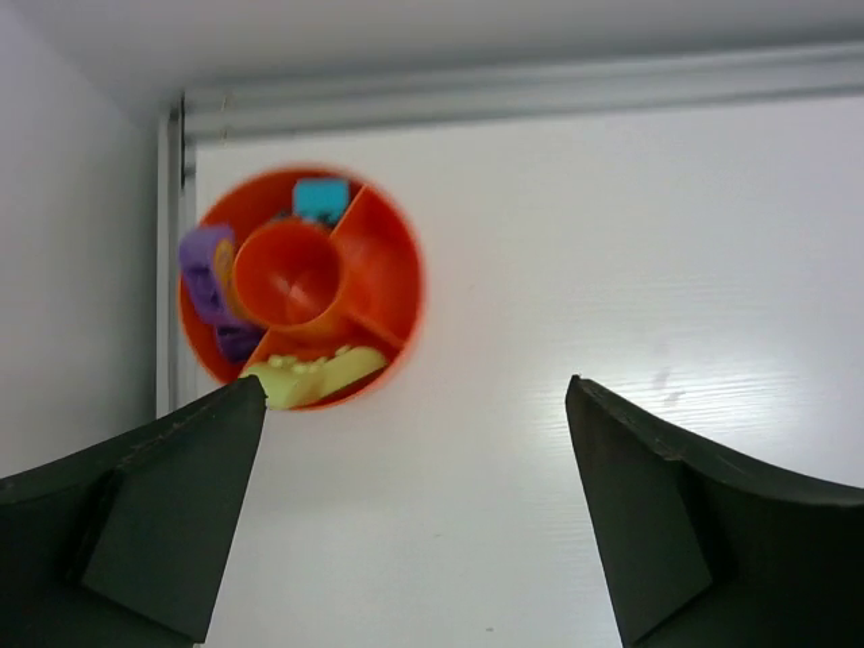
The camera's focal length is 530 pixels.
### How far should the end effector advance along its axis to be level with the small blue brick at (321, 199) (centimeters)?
18.6 cm

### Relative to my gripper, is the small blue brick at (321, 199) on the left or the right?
left

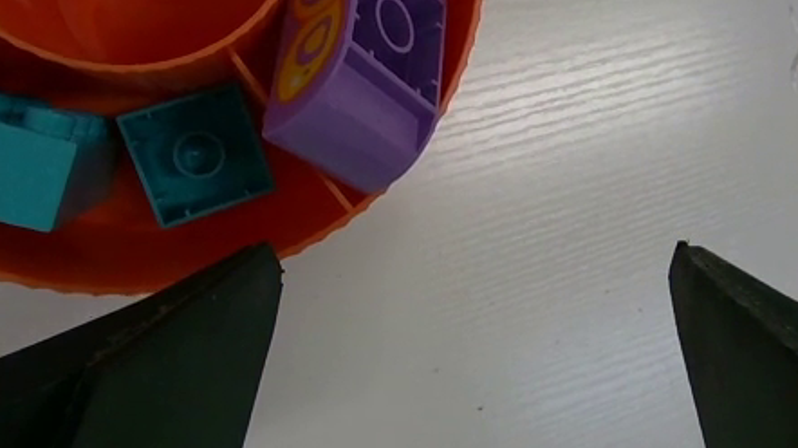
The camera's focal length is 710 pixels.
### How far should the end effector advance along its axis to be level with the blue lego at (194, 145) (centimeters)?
3.8 cm

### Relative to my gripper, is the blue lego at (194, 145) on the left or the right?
left

